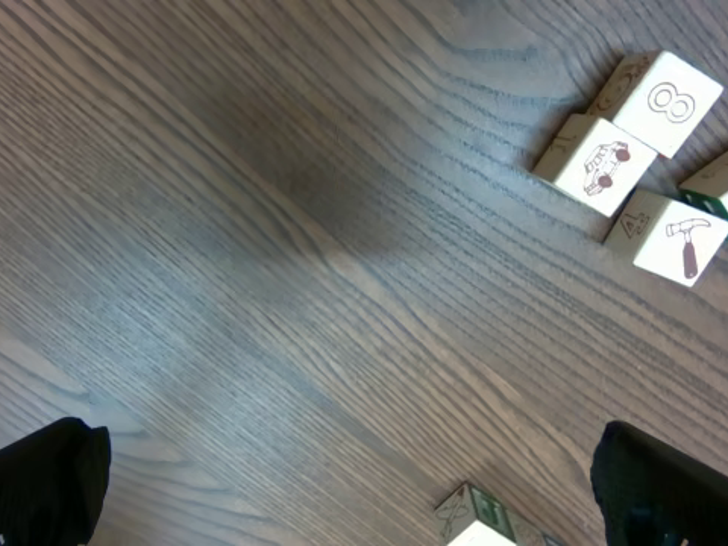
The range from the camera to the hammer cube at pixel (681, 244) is 22 centimetres.
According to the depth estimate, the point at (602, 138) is 20 centimetres from the camera.
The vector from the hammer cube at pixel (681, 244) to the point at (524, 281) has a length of 7 centimetres.
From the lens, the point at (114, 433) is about 28 centimetres away.
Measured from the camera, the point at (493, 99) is 22 centimetres away.
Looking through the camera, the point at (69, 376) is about 27 centimetres away.
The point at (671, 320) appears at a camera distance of 26 centimetres.
